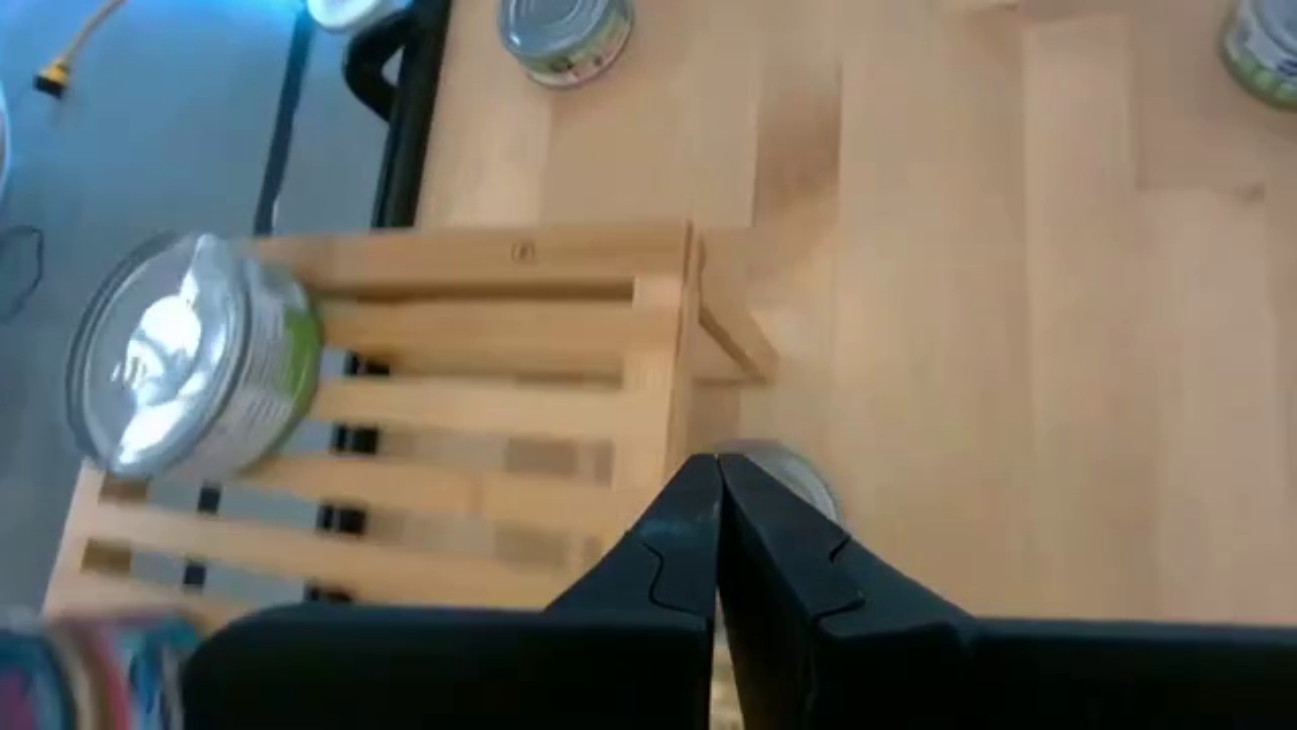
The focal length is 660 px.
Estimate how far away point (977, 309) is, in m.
0.324
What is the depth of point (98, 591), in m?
0.248
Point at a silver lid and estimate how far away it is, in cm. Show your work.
Position in the image: (159, 335)
Endpoints: (107, 470), (204, 236)
Apparent span = √((204 − 107)² + (470 − 236)²) = 253 px
True span ≈ 8.3 cm
Depth = focal length × true span ÷ apparent span = 660 × 8.3 ÷ 253 = 21.7 cm
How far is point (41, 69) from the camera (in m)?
2.231
